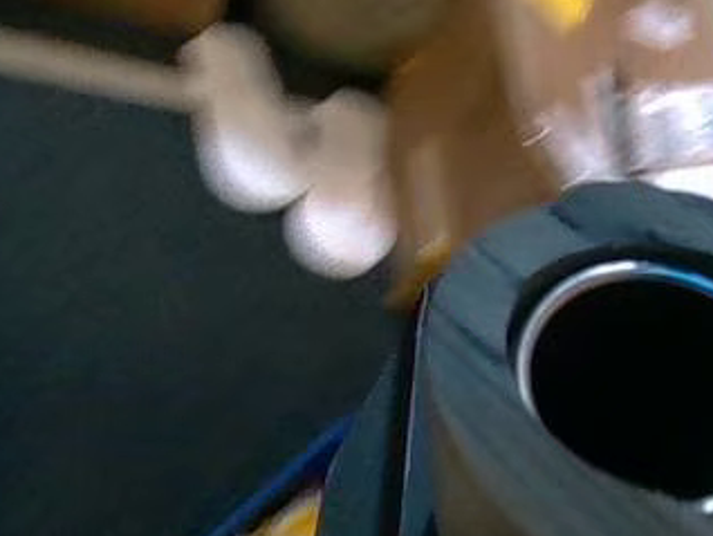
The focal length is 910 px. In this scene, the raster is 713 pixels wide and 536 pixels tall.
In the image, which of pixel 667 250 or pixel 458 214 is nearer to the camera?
pixel 667 250

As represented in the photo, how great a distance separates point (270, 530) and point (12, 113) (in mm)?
526

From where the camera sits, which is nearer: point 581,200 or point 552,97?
point 581,200

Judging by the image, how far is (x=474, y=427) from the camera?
2.72 inches

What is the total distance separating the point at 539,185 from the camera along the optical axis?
2.673 feet

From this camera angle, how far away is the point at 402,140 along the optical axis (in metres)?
1.083

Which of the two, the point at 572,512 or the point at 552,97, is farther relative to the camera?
the point at 552,97

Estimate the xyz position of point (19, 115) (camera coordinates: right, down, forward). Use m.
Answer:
(-0.357, -0.166, 1.006)

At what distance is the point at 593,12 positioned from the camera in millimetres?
961

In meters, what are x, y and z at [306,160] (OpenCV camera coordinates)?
(-0.059, -0.132, 1.096)

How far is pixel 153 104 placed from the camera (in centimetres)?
107.1

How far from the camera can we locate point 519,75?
0.866 metres

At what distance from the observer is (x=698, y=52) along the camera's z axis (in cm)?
98.3

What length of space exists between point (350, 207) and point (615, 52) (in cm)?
35.8

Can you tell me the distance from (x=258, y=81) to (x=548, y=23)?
391 mm

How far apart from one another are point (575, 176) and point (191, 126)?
0.474 metres

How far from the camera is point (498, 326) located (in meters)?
0.070

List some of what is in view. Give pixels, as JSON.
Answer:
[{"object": "round grey broom handle", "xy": [667, 413]}]
